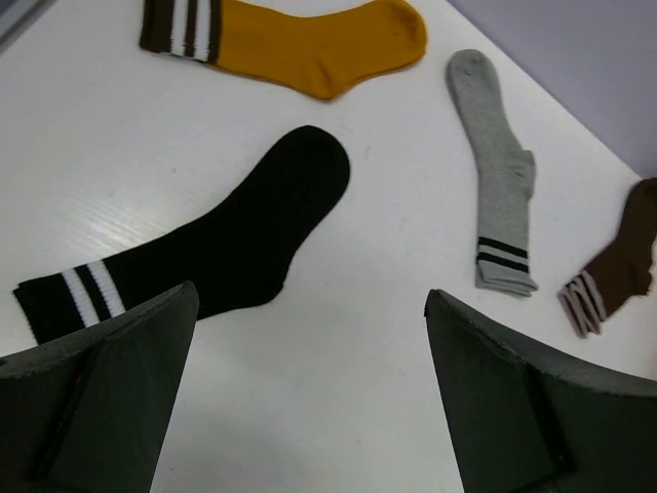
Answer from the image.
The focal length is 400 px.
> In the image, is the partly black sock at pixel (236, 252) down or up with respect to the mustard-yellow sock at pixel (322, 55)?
Down.
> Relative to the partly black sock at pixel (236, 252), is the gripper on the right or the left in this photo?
Right.
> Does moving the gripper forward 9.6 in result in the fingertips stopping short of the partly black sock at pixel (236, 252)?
No.
